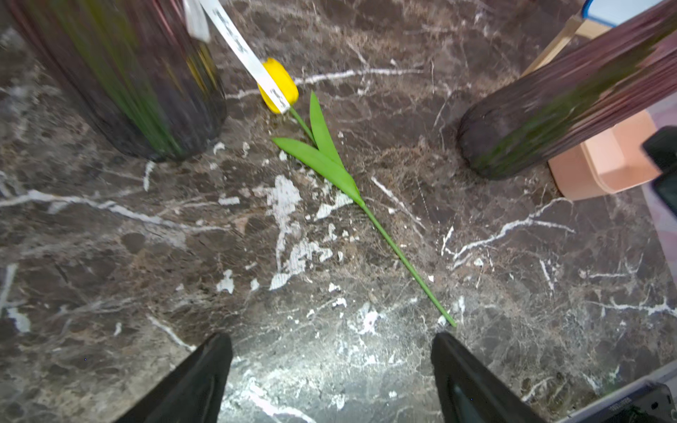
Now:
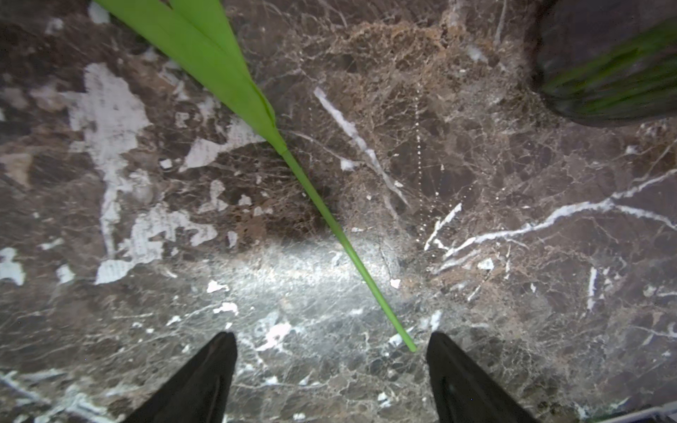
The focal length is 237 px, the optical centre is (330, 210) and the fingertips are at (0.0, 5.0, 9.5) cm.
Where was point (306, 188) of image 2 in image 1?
[375, 224]
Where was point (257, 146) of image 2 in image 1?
[349, 205]
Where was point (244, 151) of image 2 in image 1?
[343, 208]
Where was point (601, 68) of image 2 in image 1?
[492, 154]
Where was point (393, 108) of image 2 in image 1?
[407, 182]
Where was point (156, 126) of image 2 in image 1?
[303, 200]
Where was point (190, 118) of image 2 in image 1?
[318, 195]
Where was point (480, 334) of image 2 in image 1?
[492, 313]
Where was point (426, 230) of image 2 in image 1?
[439, 243]
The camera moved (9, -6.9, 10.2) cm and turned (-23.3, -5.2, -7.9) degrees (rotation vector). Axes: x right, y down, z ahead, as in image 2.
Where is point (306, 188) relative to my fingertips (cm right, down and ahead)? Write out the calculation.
In image 1: (375, 224)
Lens distortion: small
With the camera's turn undone = (375, 224) rotated by (23.3, 5.2, 7.9) degrees = (406, 132)
Disparity in x = 406 − 306 = 100 px
Pixels from centre = 406 − 330 = 76 px
Depth = (focal length × move right − pixels from centre × move ahead) ÷ disparity = (237 × 9 − 76 × 10.2) ÷ 100 = (2133 − 775.2) ÷ 100 = 1357.8 ÷ 100 = 13.6 cm
Right of the camera = (x − centre x) × depth ÷ focal length = (306 − 330) × 13.6 ÷ 237 = -1.4 cm
Down from the camera = (y − centre y) × depth ÷ focal length = (188 − 210) × 13.6 ÷ 237 = -1.3 cm
From the fingertips = (right, down, depth) − fingertips = (-1.4, -1.3, 13.6) − (0.0, 5.0, 9.5) = (-1.4, -6.3, 4.1) cm
Would the fingertips close on that exact spot? no
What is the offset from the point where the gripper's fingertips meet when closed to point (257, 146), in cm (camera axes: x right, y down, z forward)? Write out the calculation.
In image 1: (349, 205)
Lens distortion: small
With the camera's turn undone = (349, 205) rotated by (23.3, 5.2, 7.9) degrees = (382, 106)
Disparity in x = 382 − 257 = 125 px
Pixels from centre = 382 − 330 = 52 px
Depth = (focal length × move right − pixels from centre × move ahead) ÷ disparity = (237 × 9 − 52 × 10.2) ÷ 125 = (2133 − 530.4) ÷ 125 = 1602.6 ÷ 125 = 12.8 cm
Right of the camera ≈ -4.0 cm
Down from the camera ≈ -3.3 cm
From the fingertips = (right, down, depth) − fingertips = (-4.0, -3.3, 12.8) − (0.0, 5.0, 9.5) = (-4.0, -8.3, 3.3) cm
Would the fingertips close on that exact spot? no
